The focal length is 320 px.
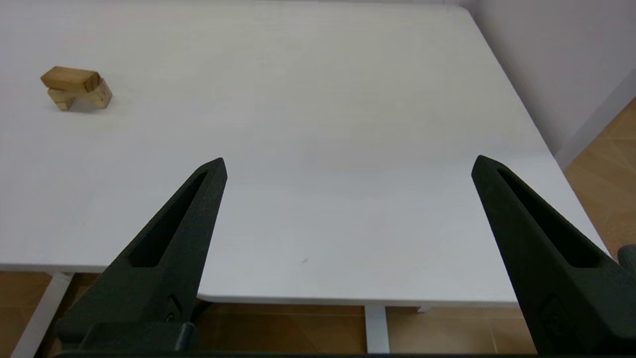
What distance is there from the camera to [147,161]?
371 millimetres

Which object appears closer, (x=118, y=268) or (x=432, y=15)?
(x=118, y=268)

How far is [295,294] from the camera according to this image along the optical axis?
0.282 metres

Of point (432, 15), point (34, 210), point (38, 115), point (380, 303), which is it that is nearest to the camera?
point (380, 303)

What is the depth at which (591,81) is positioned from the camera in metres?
0.370

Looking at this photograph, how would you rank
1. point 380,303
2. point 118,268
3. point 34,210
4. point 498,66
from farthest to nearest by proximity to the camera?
point 498,66 > point 34,210 > point 380,303 > point 118,268

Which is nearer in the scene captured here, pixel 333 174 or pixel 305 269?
pixel 305 269

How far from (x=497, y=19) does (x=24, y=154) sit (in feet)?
2.419

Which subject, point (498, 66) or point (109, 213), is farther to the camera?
point (498, 66)

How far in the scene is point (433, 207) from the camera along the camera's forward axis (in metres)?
0.343

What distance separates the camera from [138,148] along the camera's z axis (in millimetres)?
384

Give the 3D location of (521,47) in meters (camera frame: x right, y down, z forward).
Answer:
(0.318, -0.208, 0.498)

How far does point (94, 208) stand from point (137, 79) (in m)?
0.228

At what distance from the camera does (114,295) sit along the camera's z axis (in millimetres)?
69

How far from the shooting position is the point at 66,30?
0.550 m

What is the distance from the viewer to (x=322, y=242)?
31.3 cm

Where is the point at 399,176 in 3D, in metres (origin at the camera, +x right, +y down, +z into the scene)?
(0.093, -0.005, 0.368)

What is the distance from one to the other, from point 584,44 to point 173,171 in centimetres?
50.6

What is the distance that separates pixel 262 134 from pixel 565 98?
1.273 feet

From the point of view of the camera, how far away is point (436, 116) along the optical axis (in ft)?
1.428

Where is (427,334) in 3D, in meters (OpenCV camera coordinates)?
(0.320, 0.452, 0.937)

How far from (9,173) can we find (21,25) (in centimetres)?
37.1

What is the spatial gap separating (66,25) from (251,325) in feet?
2.587
